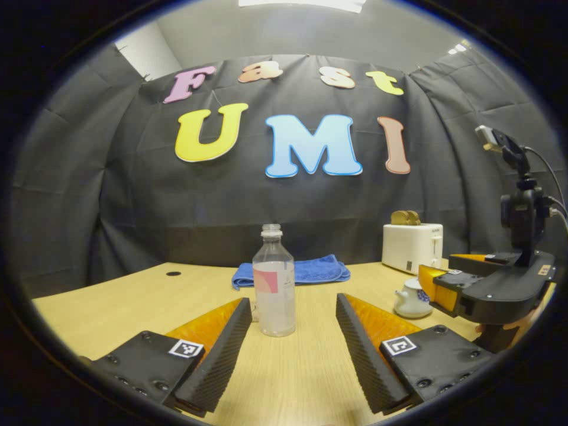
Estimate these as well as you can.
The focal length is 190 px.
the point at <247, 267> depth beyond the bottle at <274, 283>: 14.0 inches.
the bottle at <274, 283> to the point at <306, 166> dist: 21.6 inches.
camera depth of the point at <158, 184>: 27.6 inches.
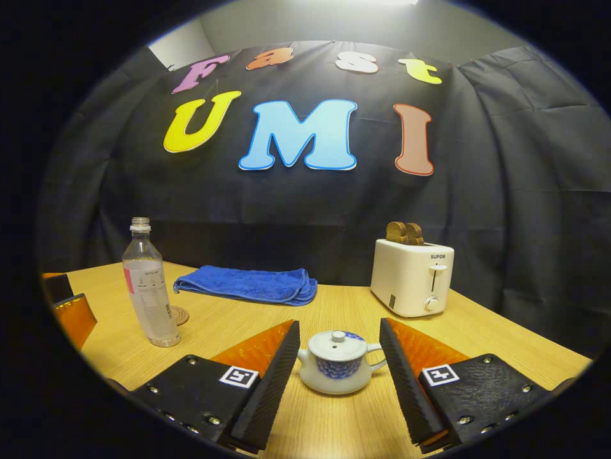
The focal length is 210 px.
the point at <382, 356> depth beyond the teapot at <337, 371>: 3.1 inches.
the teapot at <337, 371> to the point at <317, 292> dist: 14.2 inches.
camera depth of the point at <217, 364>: 2.8 inches.
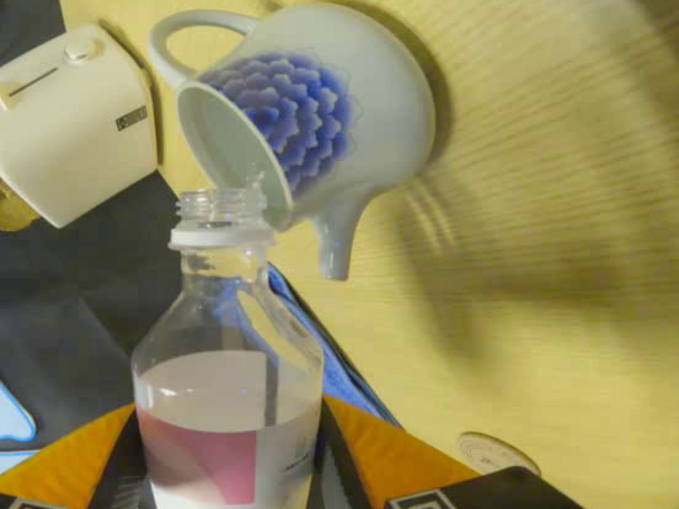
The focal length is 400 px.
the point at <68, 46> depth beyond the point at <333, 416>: 4.7 inches.
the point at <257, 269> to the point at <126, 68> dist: 11.9 inches.
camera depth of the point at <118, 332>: 17.7 inches.
